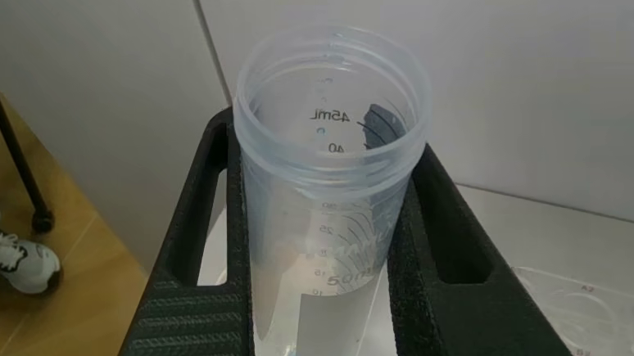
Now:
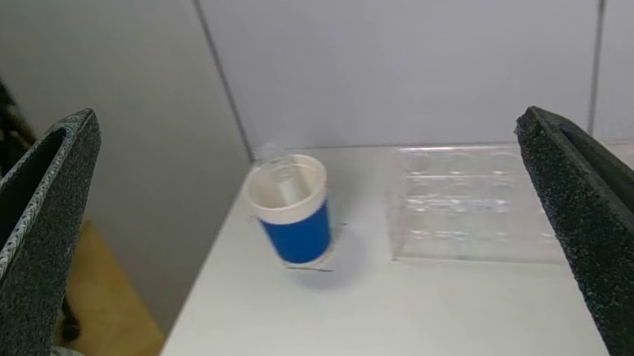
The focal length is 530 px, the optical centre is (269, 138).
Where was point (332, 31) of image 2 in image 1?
[395, 23]
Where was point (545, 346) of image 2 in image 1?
out of view
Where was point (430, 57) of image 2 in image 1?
[553, 99]
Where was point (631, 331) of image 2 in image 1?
on the gripper
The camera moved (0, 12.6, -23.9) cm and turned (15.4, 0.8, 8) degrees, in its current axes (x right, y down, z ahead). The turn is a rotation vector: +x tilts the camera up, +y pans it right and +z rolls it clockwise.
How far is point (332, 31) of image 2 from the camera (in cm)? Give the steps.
Same point in image 1: (395, 23)
Lens distortion: small
Corrected for the turn = (395, 23) rotated by (-15.4, -0.8, -8) degrees = (377, 152)
Shift in y = 152 − 31 = 121 px
Pixels from centre = 152 − 138 = 14 px
Depth = (focal length × move down − pixels from centre × move ahead) / shift = (530 × 12.6 − 14 × (-23.9)) / 121 = (6678 − (-334.6)) / 121 = 7012.6 / 121 = 58.0 cm
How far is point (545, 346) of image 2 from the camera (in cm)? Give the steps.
Same point in image 1: out of view, so can't triangulate
Depth ≈ 41.1 cm
